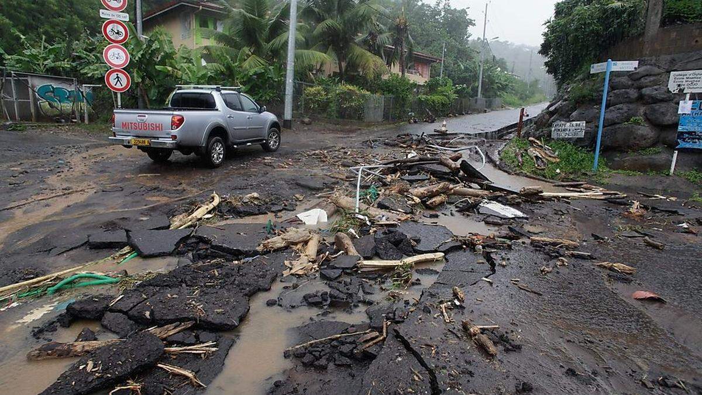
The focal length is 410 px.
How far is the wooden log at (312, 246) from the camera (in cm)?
558.2
